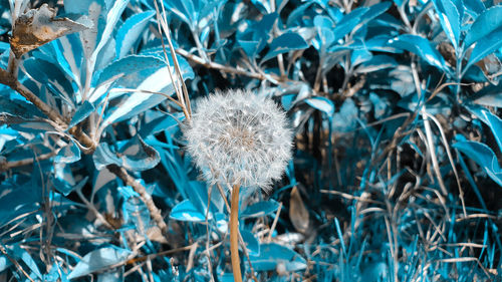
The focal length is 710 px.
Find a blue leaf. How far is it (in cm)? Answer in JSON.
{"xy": [141, 80], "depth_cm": 36.5}
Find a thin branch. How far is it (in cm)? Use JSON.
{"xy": [228, 67], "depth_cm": 40.7}
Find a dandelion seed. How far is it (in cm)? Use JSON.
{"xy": [239, 138], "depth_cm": 31.0}
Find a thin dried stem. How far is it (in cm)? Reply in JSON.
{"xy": [144, 197], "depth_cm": 37.8}
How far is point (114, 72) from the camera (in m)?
0.33
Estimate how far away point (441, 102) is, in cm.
40.9
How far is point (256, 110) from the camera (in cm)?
32.4
